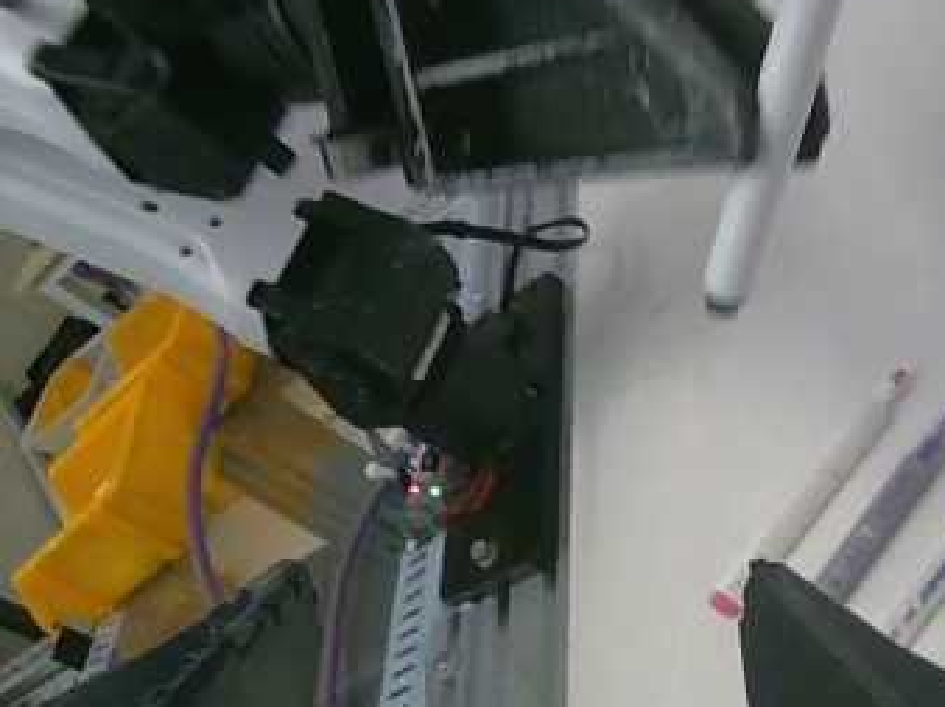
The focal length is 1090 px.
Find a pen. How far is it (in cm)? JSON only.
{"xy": [868, 426], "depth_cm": 39.4}
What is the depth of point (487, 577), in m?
0.510
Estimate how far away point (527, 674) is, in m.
0.470
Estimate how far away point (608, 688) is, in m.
0.427
